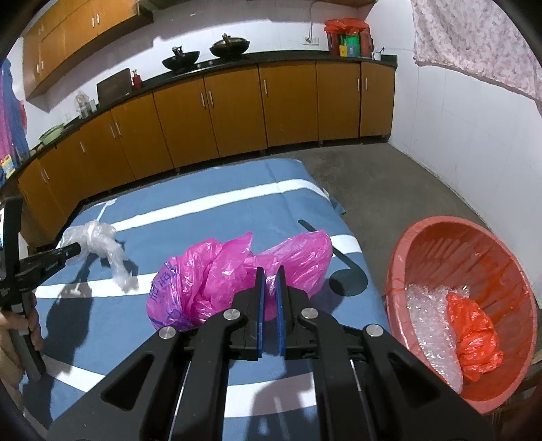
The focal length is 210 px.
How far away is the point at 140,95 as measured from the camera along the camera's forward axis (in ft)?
3.45

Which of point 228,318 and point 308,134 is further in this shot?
point 308,134

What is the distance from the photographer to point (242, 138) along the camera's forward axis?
1456 mm

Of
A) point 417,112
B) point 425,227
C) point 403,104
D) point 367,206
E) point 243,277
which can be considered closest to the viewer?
point 243,277

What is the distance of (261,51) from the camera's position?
4.685 feet

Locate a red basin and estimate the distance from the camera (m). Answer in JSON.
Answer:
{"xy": [400, 257], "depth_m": 0.185}

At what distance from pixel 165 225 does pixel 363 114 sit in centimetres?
172.3

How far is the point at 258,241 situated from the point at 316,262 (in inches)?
4.57

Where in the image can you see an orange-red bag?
(474, 336)

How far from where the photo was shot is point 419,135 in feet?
4.05

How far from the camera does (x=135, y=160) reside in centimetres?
135.4

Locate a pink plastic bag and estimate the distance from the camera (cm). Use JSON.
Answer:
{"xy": [209, 277], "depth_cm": 11.6}

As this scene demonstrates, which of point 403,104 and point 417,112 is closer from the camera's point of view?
point 417,112

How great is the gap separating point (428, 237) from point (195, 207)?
0.34 metres

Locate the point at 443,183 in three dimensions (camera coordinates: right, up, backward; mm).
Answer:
(1266, 271, -1127)

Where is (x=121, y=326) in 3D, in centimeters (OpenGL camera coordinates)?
(-16.0, -11.3, -15.8)

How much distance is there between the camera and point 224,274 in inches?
4.47

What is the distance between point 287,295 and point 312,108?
1586mm

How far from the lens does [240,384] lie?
12.1 cm

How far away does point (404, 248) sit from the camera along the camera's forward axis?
0.636 ft
